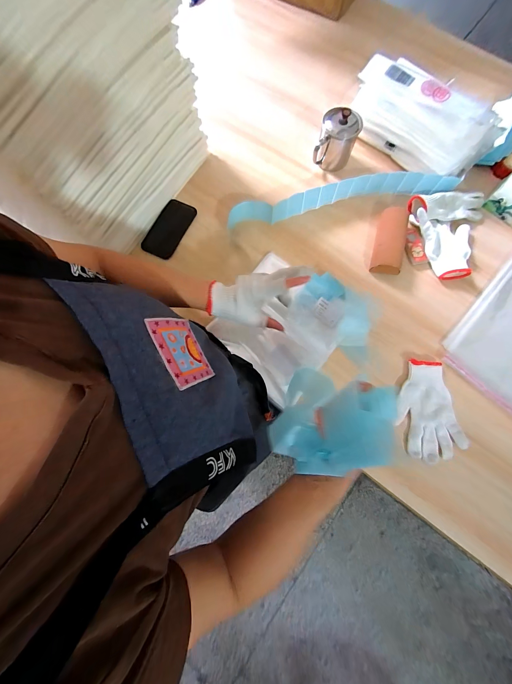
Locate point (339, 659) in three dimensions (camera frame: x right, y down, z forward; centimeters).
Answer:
(30.9, 117.7, 94.5)

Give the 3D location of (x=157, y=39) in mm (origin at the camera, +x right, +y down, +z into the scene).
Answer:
(-157, -482, 407)

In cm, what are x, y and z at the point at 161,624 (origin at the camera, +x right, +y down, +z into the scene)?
(-7.5, 22.4, 20.2)

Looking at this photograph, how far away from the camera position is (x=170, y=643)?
0.207 m

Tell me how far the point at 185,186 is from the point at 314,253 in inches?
14.26

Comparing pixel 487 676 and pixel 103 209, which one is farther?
pixel 487 676

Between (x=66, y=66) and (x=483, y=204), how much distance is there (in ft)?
2.802

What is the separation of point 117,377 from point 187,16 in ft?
3.924

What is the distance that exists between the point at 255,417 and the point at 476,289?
574 millimetres

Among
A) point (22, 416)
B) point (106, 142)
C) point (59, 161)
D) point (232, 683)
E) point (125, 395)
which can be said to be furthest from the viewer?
point (232, 683)

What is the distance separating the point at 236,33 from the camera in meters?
0.765

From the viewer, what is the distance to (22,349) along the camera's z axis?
171mm

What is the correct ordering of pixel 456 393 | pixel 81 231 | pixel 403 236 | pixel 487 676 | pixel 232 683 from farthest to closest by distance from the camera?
pixel 232 683
pixel 487 676
pixel 403 236
pixel 456 393
pixel 81 231

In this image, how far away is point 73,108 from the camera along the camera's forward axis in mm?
348

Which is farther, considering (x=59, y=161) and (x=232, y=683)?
(x=232, y=683)

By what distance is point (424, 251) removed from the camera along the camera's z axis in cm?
59.3

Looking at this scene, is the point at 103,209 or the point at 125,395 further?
the point at 103,209

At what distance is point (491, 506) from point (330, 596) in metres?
0.995

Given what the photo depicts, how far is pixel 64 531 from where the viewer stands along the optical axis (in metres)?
0.152

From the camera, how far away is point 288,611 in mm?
1102

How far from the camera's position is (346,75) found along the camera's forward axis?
72.4cm

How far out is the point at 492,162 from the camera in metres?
0.641

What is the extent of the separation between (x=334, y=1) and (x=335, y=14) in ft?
0.087
